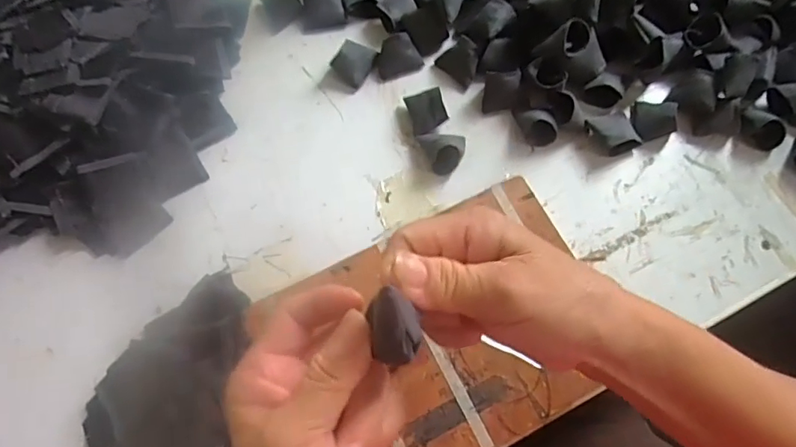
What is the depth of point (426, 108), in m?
0.46
